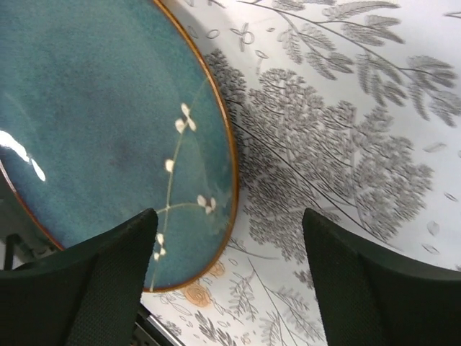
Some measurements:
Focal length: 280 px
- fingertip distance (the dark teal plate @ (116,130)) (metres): 0.098
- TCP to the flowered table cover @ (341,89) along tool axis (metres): 0.036
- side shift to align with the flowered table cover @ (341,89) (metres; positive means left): -0.054
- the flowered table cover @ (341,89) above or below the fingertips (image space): above
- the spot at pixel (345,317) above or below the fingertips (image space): below
